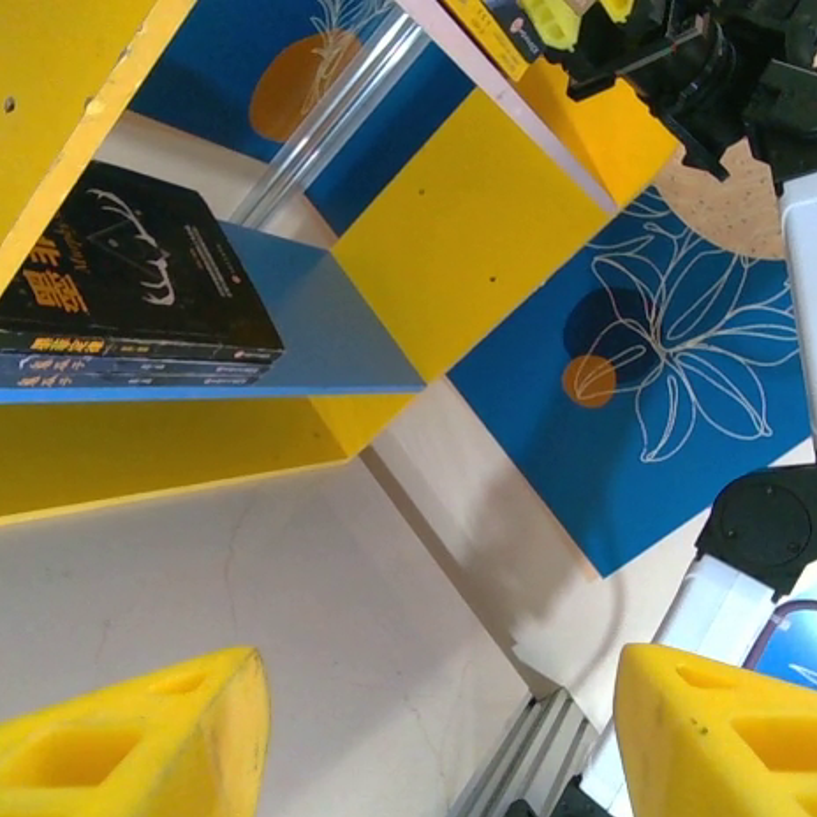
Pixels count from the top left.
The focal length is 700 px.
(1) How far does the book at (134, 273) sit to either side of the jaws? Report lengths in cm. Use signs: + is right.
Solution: -17.6
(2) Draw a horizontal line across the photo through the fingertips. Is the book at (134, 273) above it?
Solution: yes
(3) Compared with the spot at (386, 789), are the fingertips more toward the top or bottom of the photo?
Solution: top
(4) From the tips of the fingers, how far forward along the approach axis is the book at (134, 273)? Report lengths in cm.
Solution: 32.8
